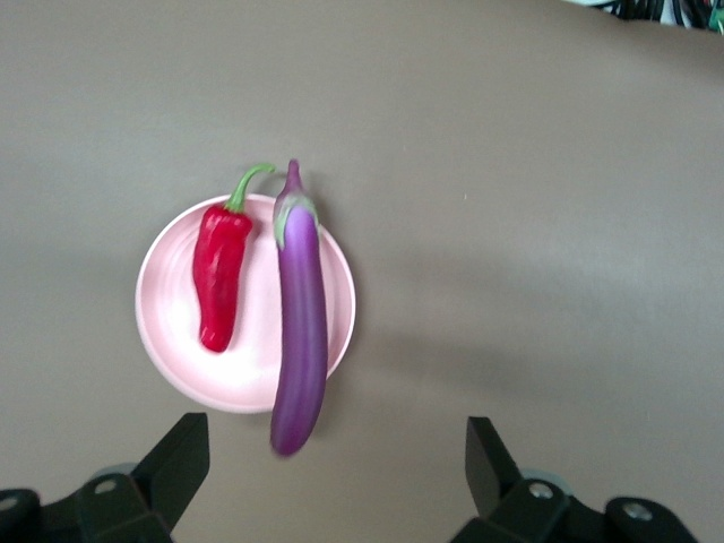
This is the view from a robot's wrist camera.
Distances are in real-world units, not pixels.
The spot at (230, 48) and the spot at (205, 376) are 12.0 in apart.
The camera's distance to the spot at (205, 376) comes out to 16.3 in.
The z-distance from the camera to the spot at (113, 57) is 15.7 in.
The real-world distance between the spot at (311, 516) and the spot at (203, 372) is approximately 7.2 in.
The camera sees the spot at (125, 319) at a depth of 16.6 in.
The spot at (109, 324) is at a depth of 16.6 in.
